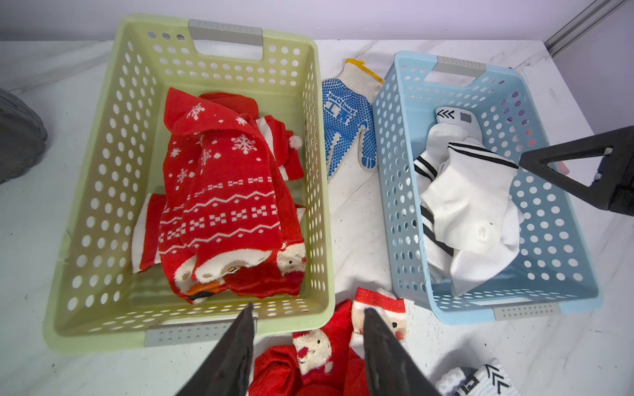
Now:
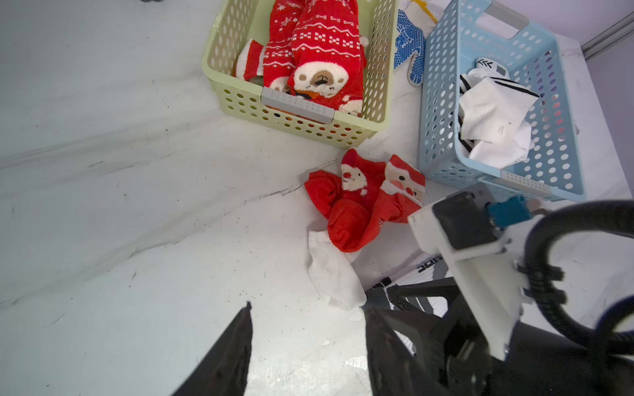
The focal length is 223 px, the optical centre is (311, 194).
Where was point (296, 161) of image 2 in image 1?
hidden
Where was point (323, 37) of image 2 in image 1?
[222, 217]
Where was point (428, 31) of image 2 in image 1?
[373, 94]
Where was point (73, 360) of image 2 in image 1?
out of view
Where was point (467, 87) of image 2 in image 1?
[430, 170]
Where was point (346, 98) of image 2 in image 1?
[283, 245]
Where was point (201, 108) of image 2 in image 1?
hidden
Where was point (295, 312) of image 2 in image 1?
out of view
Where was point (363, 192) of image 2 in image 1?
[327, 368]
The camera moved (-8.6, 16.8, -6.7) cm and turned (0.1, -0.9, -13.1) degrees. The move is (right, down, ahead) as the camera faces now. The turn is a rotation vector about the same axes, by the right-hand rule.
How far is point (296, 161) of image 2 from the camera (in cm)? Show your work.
In image 1: hidden, so can't triangulate
Depth ≈ 30.7 cm
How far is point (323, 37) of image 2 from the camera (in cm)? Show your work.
In image 1: (222, 217)
Lens distortion: small, but non-square pixels can throw off triangulation
Depth ≈ 25.1 cm
